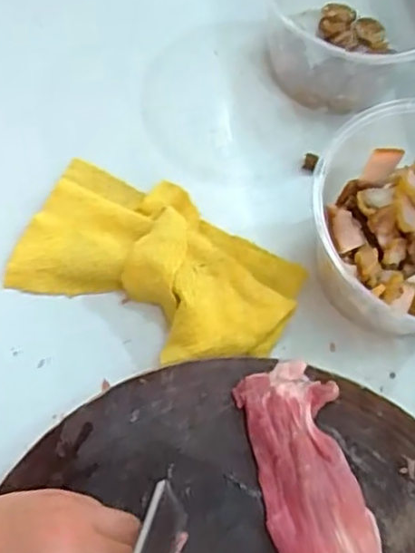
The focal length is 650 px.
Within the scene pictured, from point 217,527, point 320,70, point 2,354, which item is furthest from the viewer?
point 320,70

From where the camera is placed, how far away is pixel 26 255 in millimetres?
505

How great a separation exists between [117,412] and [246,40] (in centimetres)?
35.9

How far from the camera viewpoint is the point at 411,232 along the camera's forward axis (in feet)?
1.618

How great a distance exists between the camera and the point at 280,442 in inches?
16.75

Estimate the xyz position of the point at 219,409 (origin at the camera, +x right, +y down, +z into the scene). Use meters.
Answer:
(0.008, 0.090, 0.443)

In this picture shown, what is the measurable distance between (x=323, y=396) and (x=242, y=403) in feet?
0.185

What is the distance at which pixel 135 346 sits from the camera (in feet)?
1.642

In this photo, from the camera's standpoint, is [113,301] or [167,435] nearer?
[167,435]

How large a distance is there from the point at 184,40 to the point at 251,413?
35.2cm

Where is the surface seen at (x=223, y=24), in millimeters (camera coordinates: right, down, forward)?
(15, -237, 599)

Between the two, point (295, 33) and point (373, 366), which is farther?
point (295, 33)

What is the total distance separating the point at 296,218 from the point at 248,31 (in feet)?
0.630

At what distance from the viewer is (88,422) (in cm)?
43.6

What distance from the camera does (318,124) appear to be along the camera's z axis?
57.5 centimetres

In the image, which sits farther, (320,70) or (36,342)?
(320,70)

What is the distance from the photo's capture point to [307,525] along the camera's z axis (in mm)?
409

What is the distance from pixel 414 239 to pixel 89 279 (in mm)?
252

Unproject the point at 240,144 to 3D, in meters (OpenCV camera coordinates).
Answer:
(0.029, -0.115, 0.562)

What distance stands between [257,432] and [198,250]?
142mm

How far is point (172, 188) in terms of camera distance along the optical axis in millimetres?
537

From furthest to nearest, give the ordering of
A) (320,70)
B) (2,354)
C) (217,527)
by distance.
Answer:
(320,70) > (2,354) > (217,527)

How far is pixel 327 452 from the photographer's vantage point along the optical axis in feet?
1.413
